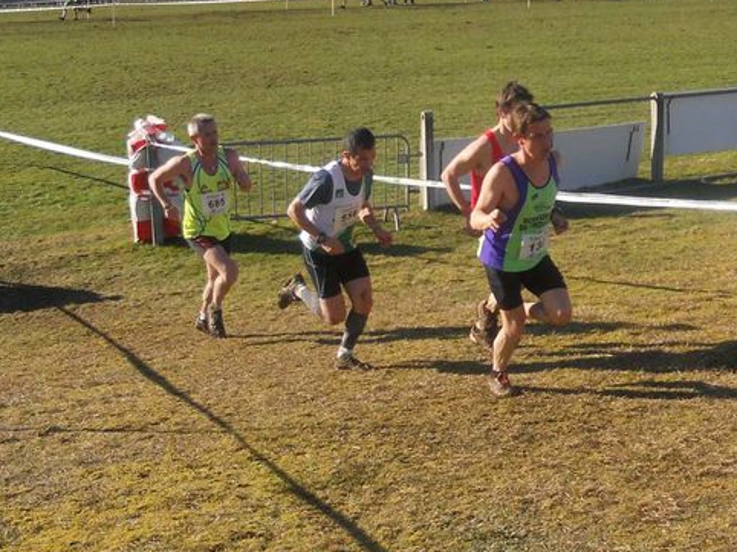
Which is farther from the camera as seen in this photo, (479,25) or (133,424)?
(479,25)

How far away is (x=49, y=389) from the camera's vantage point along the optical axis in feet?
25.6

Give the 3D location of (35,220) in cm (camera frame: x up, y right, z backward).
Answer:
(63, -364, -1303)

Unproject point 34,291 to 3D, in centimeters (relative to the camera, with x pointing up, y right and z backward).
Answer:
(-11, -293, -1051)

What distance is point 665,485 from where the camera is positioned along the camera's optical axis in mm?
5529

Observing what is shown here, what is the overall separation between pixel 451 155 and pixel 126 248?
3.42m

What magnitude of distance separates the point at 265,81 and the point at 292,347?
15.9m

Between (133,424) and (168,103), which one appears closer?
(133,424)

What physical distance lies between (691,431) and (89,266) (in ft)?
22.2

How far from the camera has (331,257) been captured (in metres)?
7.79

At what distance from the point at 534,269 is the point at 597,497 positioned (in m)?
1.85

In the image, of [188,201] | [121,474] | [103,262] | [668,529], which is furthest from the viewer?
[103,262]

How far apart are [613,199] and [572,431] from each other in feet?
9.63

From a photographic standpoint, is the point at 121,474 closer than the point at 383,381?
Yes

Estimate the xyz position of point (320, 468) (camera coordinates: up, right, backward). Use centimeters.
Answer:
(-99, -24, -608)

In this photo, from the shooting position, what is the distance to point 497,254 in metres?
6.77

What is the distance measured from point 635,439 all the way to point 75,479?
2.94 metres

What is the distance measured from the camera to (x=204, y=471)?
6173 mm

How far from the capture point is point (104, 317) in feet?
31.5

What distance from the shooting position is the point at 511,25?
3590 centimetres

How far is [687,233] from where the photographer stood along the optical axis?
11.2m

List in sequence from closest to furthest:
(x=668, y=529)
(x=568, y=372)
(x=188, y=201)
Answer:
(x=668, y=529), (x=568, y=372), (x=188, y=201)

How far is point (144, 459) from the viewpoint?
252 inches
